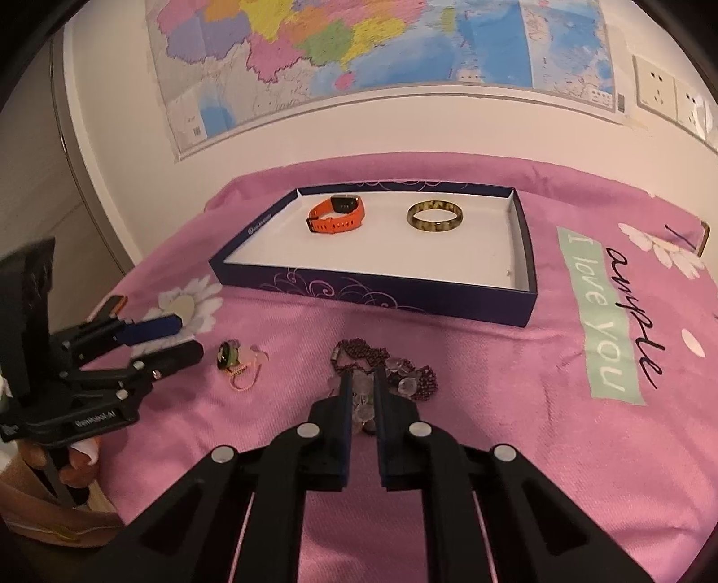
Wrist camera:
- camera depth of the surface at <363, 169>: 0.399 m
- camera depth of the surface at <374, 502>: 0.110 m
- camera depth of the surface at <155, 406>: 0.170 m
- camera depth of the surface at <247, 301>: 0.244 m
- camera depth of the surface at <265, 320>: 0.221 m
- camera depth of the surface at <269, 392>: 0.170 m
